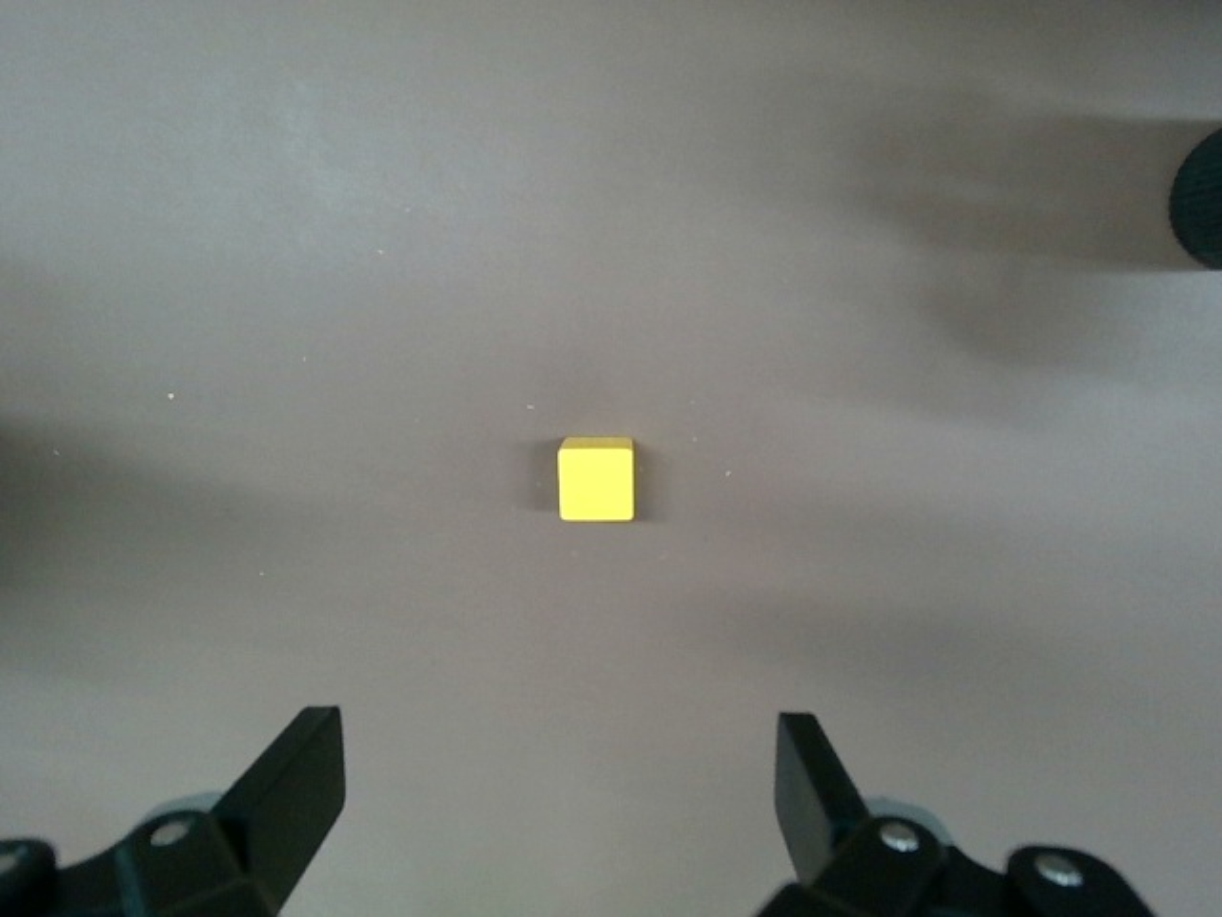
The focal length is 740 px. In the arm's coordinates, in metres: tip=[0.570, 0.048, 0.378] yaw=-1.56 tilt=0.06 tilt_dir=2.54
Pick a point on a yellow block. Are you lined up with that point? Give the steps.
Yellow block: pixel (592, 463)
Where the gripper would land: (612, 468)
Error right in the image: about -0.013 m
Error up in the image: about 0.004 m
Image right, in the arm's axes = (cos(yaw), sin(yaw)) = (cos(-1.56), sin(-1.56)) = (0.011, -1.000)
Image up, in the arm's axes = (-sin(yaw), cos(yaw)) = (1.000, 0.011)
Move = error right * image right + error up * image up = -0.013 * (0.011, -1.000) + 0.004 * (1.000, 0.011) = (0.004, 0.013) m
Goal = tip + move = (0.570, 0.048) + (0.004, 0.013) = (0.574, 0.061) m
Distance to move = sqrt(0.004^2 + 0.013^2) = 0.014 m
Lined up (within 0.02 m)? 0.014 < 0.02, so yes
